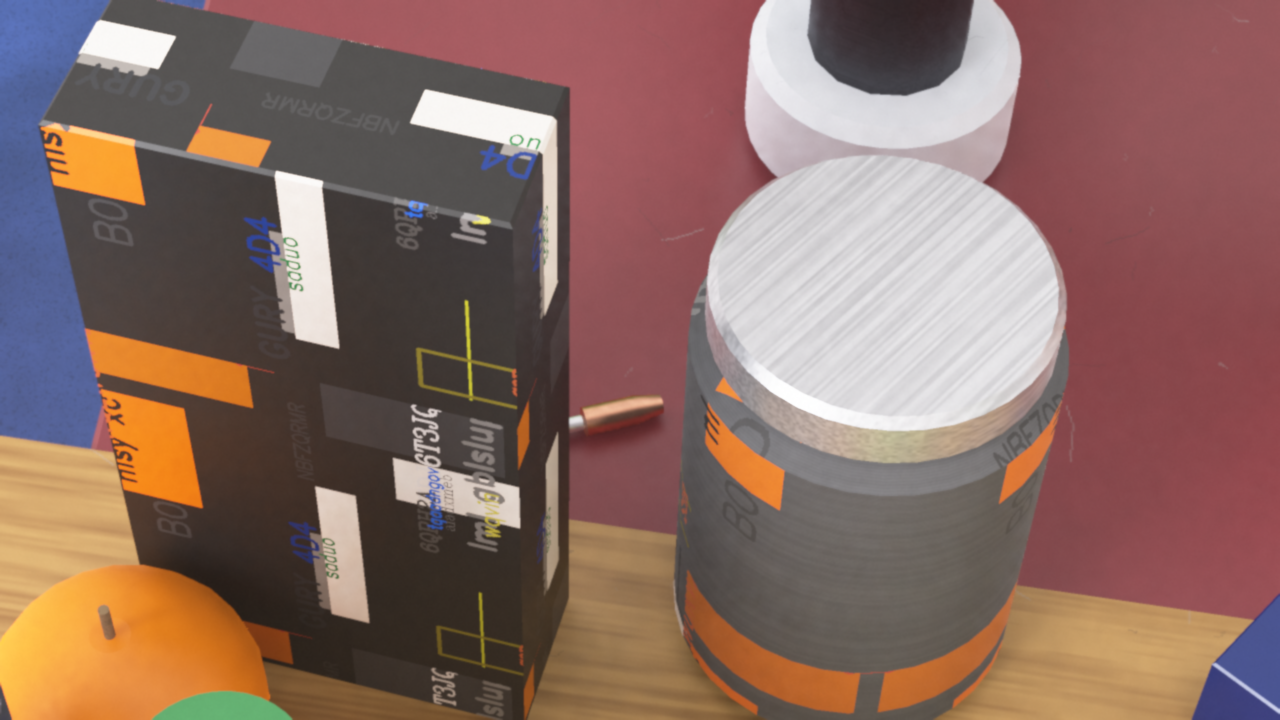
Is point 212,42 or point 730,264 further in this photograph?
point 730,264

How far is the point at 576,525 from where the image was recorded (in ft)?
2.133

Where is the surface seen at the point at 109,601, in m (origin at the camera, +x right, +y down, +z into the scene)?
(-0.116, 0.053, 0.565)

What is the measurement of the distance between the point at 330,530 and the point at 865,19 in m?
0.211

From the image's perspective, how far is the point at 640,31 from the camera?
2.496 ft

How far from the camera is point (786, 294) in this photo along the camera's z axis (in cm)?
53.7

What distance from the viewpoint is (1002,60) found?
707 millimetres

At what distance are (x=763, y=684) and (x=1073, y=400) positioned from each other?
0.438ft

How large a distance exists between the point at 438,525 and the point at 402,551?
0.016 meters

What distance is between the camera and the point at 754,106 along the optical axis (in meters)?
0.717

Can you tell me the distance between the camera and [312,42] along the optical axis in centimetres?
50.1

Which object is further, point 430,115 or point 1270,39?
point 1270,39

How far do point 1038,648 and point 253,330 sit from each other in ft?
0.725

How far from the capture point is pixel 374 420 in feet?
1.745

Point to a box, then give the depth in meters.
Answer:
(331, 339), 0.514 meters

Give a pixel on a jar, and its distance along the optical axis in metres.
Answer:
(864, 438), 0.521 metres

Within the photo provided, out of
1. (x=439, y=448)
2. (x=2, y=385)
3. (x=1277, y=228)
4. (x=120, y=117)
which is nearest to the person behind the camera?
(x=120, y=117)

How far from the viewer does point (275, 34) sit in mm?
502

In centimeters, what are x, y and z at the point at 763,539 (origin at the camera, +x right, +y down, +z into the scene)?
(2.7, 3.9, 55.6)
